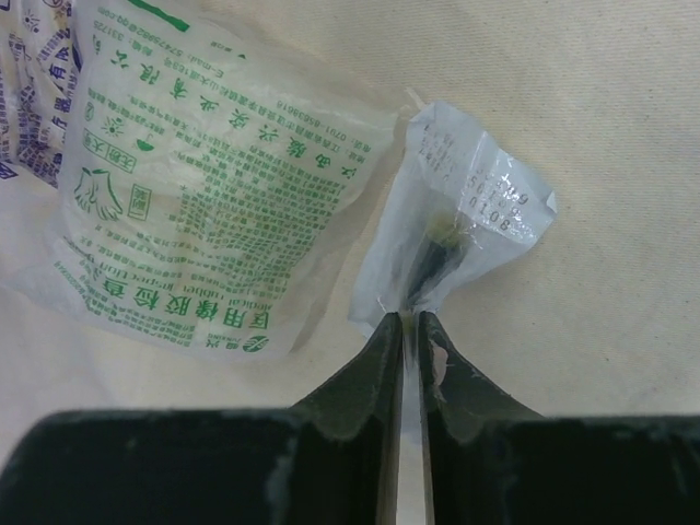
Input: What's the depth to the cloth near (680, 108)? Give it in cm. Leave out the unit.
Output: 10.9
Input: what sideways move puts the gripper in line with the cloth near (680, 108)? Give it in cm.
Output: right by 6.3
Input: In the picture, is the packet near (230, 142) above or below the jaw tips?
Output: above
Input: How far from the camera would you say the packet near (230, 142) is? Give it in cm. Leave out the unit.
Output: 12.6
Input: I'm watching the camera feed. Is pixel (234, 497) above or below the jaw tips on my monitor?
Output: below
